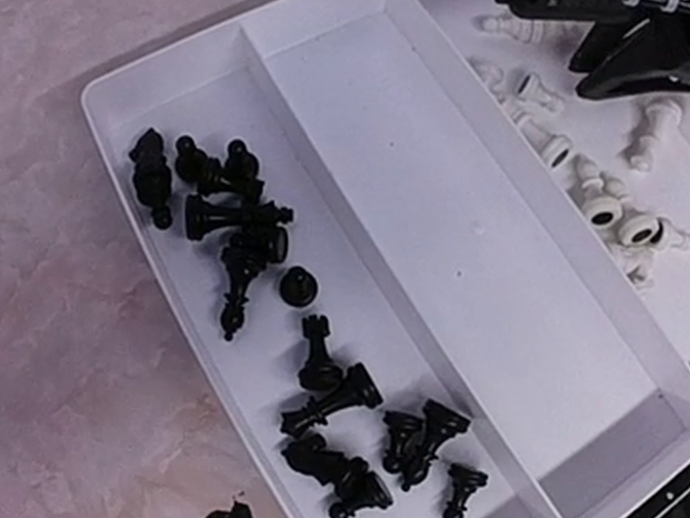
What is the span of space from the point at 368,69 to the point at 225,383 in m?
0.17

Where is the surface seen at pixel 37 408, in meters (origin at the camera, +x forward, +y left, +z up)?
(0.265, 0.133, -0.064)

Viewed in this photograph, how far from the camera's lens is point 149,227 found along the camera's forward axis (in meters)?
0.29

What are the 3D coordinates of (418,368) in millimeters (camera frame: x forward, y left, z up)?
(272, -29, -45)

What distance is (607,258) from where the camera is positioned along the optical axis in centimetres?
26.4

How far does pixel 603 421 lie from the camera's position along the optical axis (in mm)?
265

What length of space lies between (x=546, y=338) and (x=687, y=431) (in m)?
0.08

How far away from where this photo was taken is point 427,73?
32.4 centimetres

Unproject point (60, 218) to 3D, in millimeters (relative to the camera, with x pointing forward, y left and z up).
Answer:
(295, 133, 17)

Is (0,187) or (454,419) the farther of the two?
(0,187)

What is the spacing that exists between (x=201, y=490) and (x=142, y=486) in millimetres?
25

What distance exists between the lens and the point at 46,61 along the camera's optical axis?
1.064 feet

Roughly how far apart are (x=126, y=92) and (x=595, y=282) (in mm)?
227

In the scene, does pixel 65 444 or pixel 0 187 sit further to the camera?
pixel 0 187

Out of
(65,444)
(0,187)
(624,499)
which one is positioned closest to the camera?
(624,499)

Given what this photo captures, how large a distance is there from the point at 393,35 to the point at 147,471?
0.24m

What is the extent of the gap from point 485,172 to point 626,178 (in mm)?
72

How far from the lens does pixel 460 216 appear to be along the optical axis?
298 millimetres

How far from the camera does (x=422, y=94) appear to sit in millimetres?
320

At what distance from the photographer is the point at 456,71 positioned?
0.993ft

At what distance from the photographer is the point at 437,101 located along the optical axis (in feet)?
1.05

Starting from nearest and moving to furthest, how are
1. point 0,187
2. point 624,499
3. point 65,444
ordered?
point 624,499 → point 65,444 → point 0,187

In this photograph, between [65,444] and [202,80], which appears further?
[202,80]
